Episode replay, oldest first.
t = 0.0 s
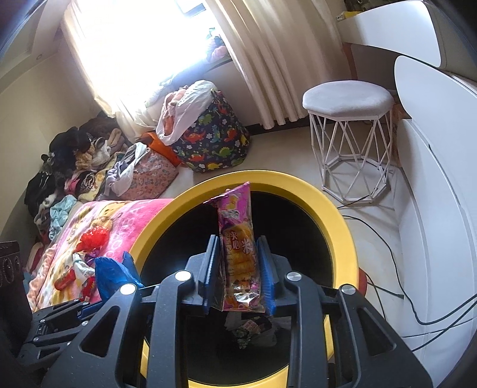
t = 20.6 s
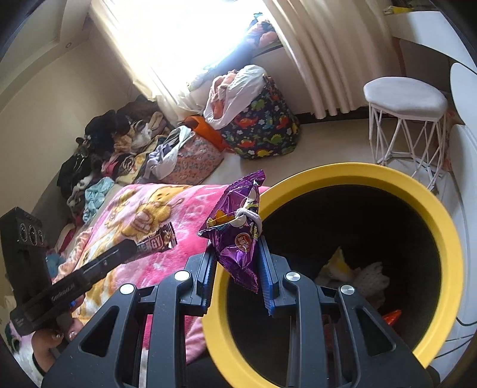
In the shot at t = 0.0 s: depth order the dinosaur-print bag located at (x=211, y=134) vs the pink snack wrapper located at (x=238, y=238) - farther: the dinosaur-print bag
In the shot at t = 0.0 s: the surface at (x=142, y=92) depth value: 144 cm
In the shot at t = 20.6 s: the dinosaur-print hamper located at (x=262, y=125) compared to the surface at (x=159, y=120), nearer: the dinosaur-print hamper located at (x=262, y=125)
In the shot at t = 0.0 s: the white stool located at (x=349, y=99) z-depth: 44 cm
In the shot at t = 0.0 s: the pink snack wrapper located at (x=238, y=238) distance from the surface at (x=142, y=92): 194 cm
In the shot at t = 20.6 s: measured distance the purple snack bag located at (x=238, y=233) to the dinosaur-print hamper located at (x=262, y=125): 104 cm
